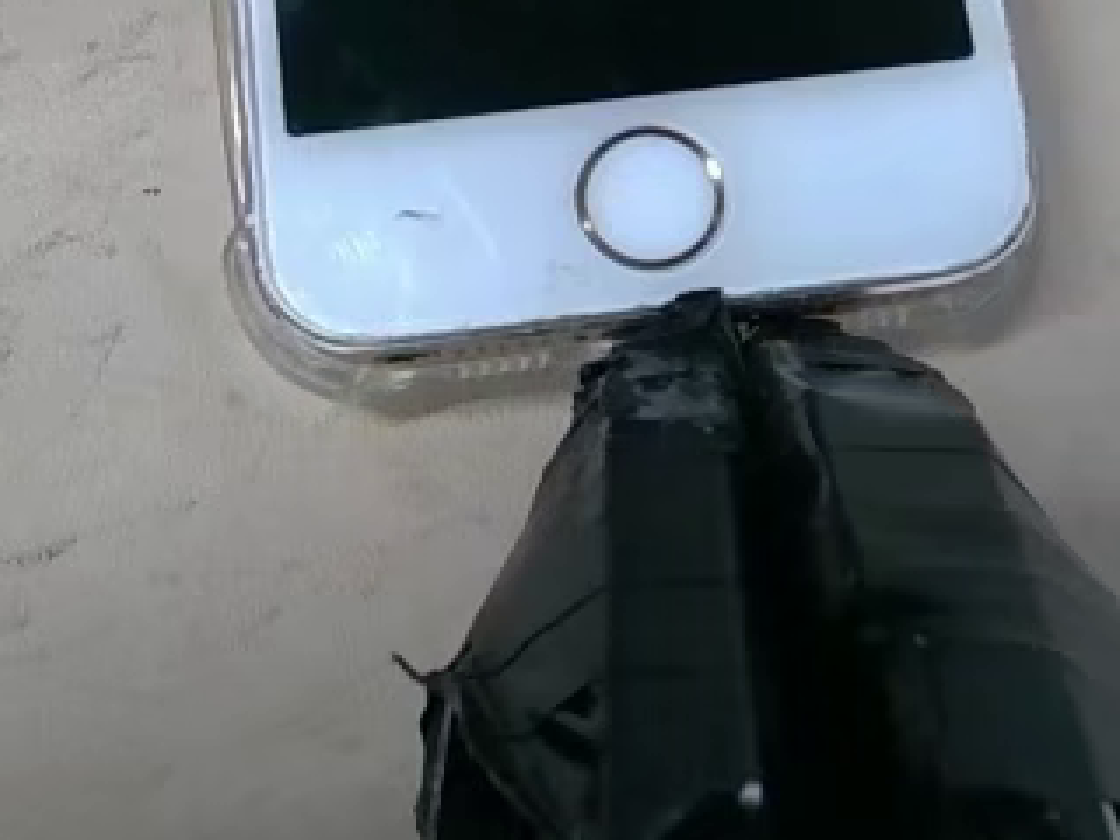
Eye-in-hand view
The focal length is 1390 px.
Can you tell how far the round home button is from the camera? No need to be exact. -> about 11 centimetres
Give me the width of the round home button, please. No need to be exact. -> about 1 centimetre
